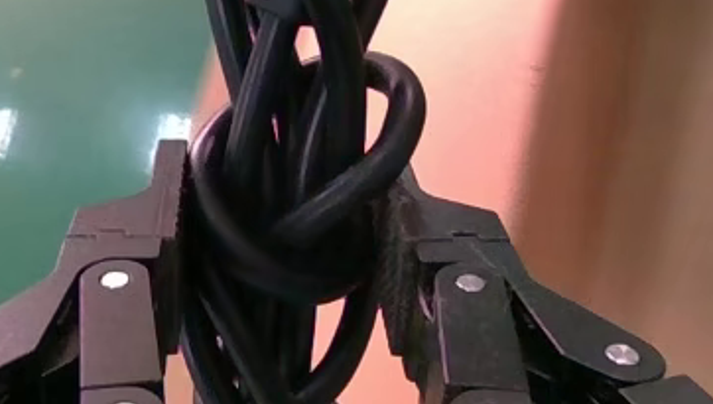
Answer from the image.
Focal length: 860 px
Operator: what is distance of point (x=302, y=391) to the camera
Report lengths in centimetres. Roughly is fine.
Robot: Approx. 15 centimetres
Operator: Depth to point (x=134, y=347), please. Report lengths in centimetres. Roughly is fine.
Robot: Approx. 10 centimetres
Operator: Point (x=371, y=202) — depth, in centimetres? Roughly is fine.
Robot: Approx. 14 centimetres
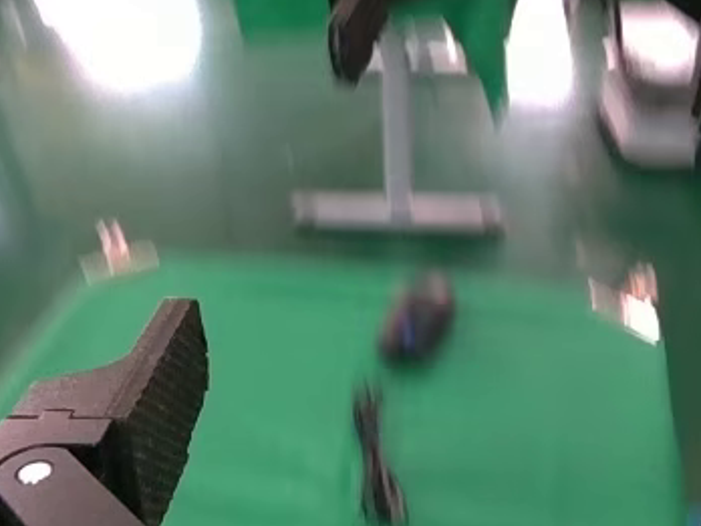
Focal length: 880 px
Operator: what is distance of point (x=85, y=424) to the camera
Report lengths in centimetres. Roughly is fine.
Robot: Approx. 12 centimetres
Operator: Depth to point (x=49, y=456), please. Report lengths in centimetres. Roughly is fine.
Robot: Approx. 11 centimetres
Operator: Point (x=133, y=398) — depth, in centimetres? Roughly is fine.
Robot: Approx. 13 centimetres
